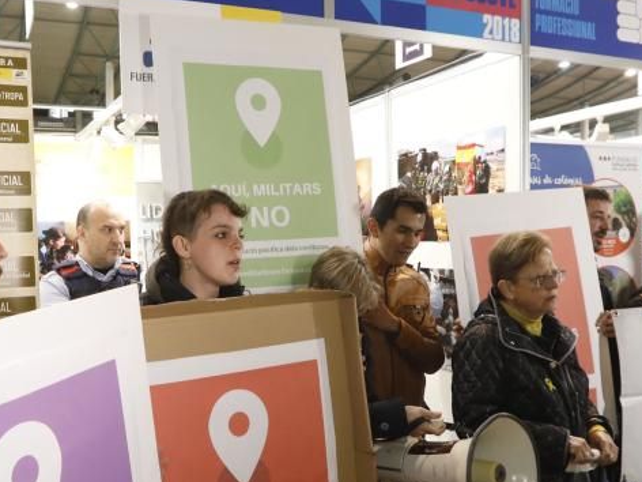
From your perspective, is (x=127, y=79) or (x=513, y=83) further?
(x=513, y=83)

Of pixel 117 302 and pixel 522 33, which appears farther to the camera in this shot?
pixel 522 33

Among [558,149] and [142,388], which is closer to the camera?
[142,388]

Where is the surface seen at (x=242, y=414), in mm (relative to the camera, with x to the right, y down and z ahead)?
(-146, 319, 1235)

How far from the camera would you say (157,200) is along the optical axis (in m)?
7.61

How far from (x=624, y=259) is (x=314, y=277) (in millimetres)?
3165

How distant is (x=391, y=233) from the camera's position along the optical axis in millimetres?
2892

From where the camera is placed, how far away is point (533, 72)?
56.8ft

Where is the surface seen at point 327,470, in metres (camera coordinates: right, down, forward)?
(0.01, 0.45, 1.34)

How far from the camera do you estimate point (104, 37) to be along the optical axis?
43.7ft

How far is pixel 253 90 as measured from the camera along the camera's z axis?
87.7 inches

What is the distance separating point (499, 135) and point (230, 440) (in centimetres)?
352

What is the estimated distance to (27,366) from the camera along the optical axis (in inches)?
27.2

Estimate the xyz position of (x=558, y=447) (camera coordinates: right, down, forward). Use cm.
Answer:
(69, 62, 211)

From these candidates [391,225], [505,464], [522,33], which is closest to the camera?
[505,464]

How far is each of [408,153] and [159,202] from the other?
3.23 m

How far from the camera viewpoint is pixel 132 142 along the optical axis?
8481mm

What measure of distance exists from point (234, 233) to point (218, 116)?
39 centimetres

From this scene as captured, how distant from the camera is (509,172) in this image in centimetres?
425

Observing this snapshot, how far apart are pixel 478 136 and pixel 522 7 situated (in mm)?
1041

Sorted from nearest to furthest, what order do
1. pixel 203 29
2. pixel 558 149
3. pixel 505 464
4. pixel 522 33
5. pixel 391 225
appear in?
1. pixel 505 464
2. pixel 203 29
3. pixel 391 225
4. pixel 522 33
5. pixel 558 149

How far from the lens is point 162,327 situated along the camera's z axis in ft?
3.75

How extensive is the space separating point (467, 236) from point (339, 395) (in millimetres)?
1889
